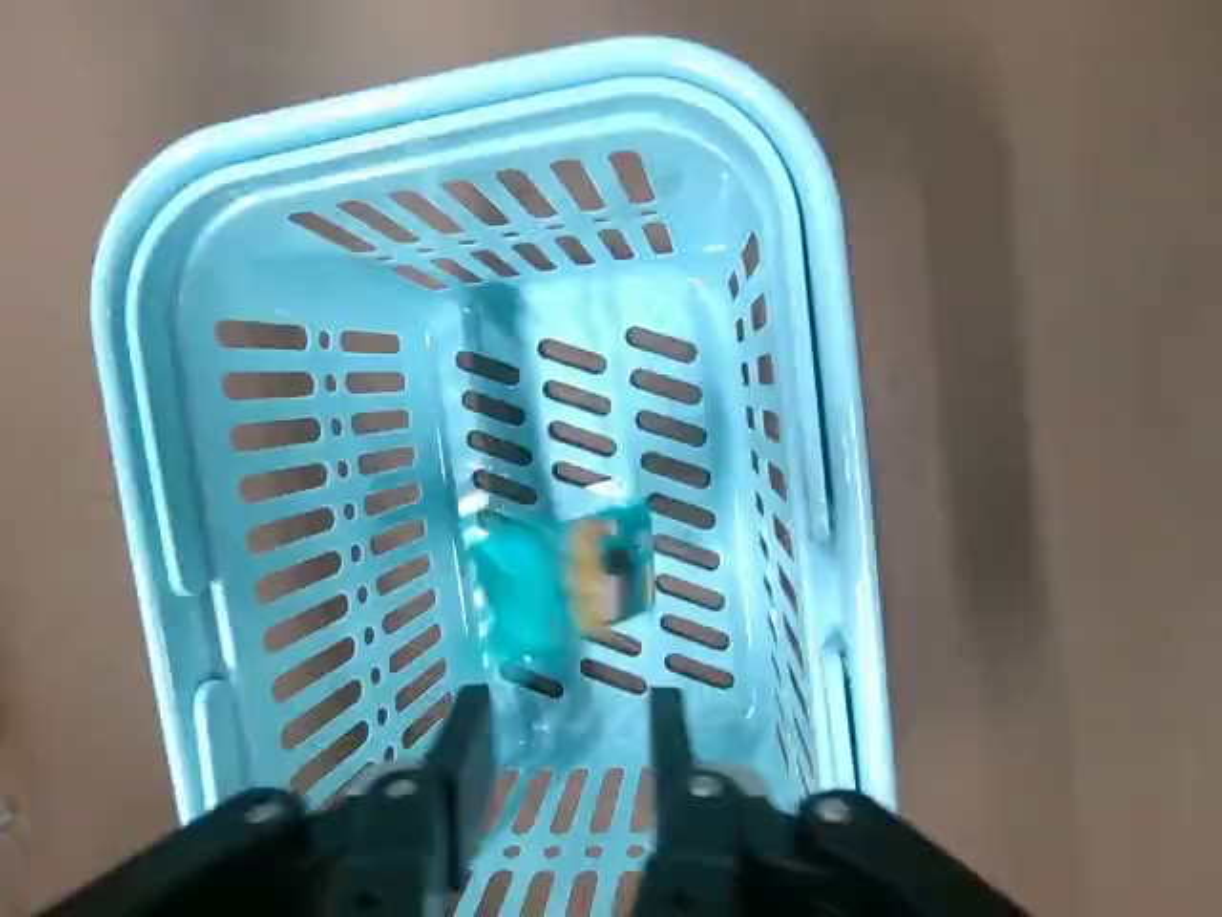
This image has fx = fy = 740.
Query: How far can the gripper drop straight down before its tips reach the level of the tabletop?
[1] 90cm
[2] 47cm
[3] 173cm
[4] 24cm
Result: [4] 24cm
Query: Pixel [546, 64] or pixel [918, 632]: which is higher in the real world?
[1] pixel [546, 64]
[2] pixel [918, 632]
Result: [1] pixel [546, 64]
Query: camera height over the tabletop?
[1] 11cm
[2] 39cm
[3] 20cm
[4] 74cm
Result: [2] 39cm
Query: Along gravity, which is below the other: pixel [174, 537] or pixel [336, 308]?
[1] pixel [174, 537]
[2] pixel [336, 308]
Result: [2] pixel [336, 308]
